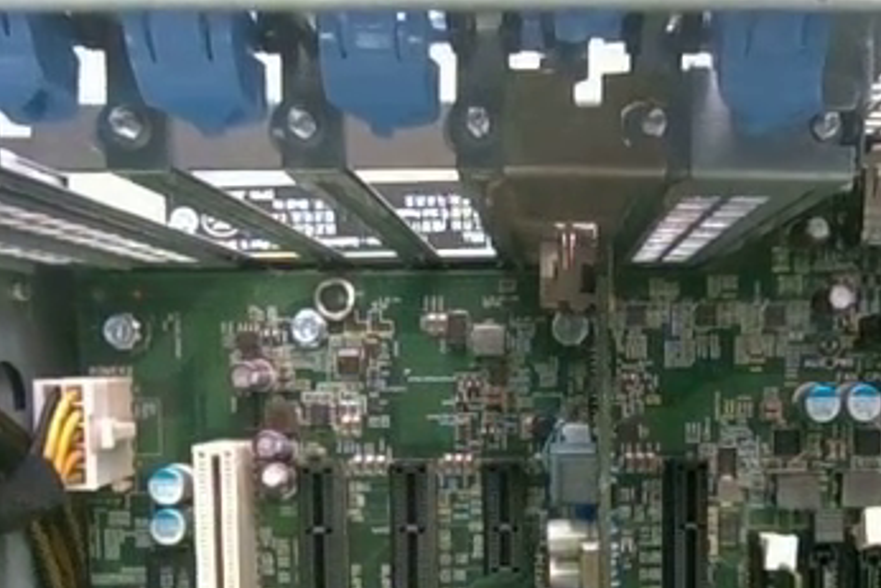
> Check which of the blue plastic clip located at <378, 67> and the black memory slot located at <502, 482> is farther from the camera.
the black memory slot
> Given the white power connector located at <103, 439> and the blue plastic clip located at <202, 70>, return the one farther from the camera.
the white power connector
